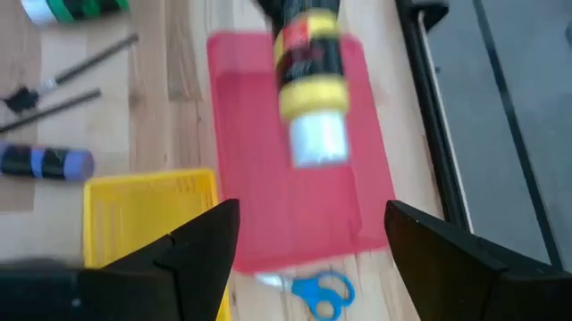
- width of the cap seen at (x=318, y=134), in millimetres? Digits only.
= 26
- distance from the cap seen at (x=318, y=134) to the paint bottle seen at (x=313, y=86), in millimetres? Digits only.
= 21
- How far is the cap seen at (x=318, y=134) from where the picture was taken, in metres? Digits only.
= 0.128
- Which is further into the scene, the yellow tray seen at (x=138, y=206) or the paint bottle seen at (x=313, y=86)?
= yellow tray
